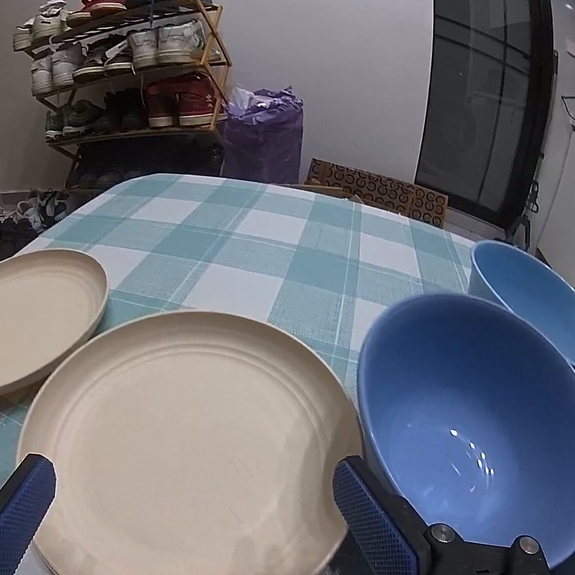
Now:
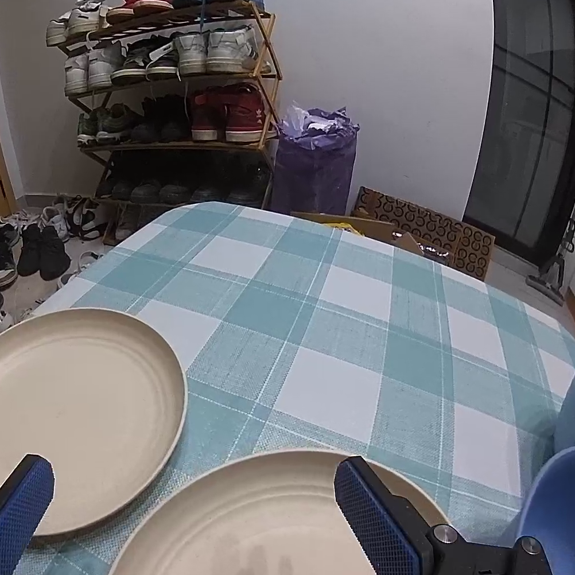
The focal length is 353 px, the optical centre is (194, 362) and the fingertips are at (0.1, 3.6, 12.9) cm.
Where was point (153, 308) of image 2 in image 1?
[96, 250]
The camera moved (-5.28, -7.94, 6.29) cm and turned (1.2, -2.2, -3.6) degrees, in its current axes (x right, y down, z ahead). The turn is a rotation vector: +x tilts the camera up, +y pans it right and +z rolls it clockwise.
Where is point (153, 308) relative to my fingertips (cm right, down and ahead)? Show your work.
Match in image 1: (96, 250)
Lens distortion: too large to triangulate
Depth ≈ 33.5 cm
Right of the camera = (x - centre x) · depth / focal length = (153 - 194) · 33.5 / 353 = -3.9 cm
Down from the camera = (y - centre y) · depth / focal length = (308 - 362) · 33.5 / 353 = -5.1 cm
Offset = (right, down, depth) - fingertips = (-3.9, -5.1, 33.5) - (0.1, 3.6, 12.9) = (-4.0, -8.7, 20.6) cm
Between the fingers? no
